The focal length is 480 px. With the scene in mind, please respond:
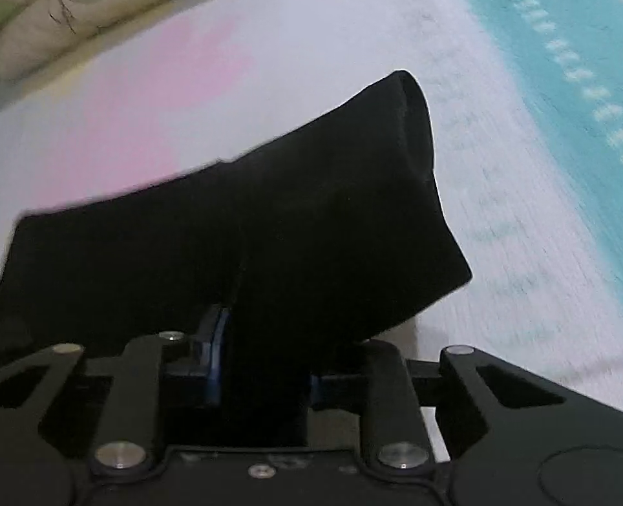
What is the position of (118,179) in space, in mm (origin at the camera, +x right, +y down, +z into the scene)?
(-139, -52, 323)

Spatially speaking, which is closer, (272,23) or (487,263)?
(487,263)

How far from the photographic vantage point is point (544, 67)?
227 mm

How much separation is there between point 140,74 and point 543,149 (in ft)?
1.257

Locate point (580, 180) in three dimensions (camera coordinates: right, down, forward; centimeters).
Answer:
(11.6, -2.8, 18.1)

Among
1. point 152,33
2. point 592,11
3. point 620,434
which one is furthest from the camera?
point 152,33

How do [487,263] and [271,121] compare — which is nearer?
[487,263]

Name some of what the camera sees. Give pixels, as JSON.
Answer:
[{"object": "pants", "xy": [316, 216]}]

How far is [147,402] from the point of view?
6.9 cm

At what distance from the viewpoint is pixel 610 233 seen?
0.162 meters

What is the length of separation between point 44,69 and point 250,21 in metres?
0.420

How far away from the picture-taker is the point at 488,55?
250 millimetres

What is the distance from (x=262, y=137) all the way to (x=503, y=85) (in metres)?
0.145

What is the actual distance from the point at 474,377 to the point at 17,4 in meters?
0.743

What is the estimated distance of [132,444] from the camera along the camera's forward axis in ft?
0.192

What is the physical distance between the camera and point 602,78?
0.206 m

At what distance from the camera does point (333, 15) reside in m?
0.350

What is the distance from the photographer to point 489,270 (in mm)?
176
